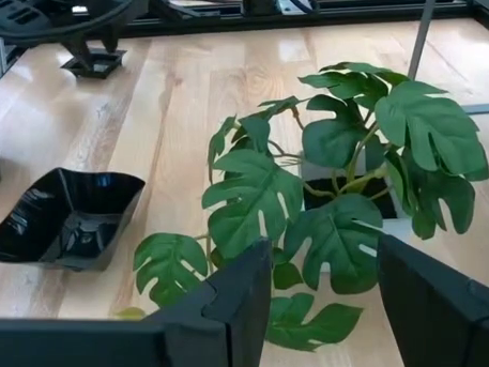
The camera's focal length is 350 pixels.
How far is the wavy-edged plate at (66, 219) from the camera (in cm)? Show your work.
Real span ≈ 7.5 cm
Opposite edges: (54, 264), (64, 169)
Span in pixels = sqrt((64 - 54)^2 + (264 - 169)^2) = 96 px
Distance = focal length * real span / span in pixels = 350 * 7.5 / 96 = 27.3 cm
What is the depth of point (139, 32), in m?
0.537
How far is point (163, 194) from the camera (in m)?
0.309
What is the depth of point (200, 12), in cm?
55.1
